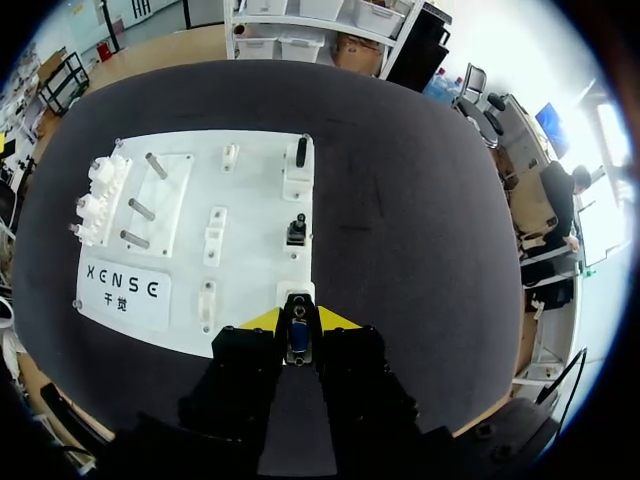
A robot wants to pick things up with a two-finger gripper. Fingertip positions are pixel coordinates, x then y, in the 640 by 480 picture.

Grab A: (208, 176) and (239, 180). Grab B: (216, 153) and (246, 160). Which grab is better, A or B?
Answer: B

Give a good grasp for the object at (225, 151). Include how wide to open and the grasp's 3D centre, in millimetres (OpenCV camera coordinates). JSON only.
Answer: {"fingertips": [[215, 158], [244, 160]], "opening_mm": 35, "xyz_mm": [-87, -82, 213]}

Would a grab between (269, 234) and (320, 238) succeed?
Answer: Yes

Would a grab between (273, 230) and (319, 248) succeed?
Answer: Yes

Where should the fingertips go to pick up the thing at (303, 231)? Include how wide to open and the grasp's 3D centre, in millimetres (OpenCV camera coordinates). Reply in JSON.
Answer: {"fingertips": [[272, 237], [316, 238]], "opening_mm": 41, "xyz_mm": [-13, 4, 195]}

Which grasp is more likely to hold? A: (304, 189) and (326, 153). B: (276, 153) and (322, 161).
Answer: B

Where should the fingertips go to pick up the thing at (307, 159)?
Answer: [[284, 132], [320, 197]]

